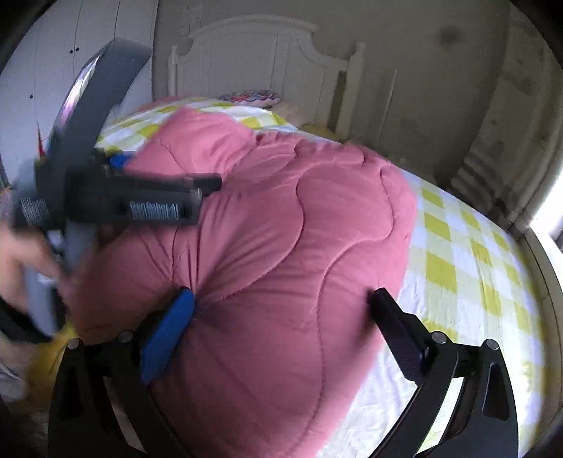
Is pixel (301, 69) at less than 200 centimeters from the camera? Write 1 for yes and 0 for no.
1
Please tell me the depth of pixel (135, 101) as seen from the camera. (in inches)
54.3 inches.
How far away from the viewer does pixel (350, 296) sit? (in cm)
11.0 centimeters.
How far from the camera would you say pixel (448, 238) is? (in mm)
278 millimeters.
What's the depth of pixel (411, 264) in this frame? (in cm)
23.6 centimeters.
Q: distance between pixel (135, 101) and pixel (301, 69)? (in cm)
148.3 centimeters.
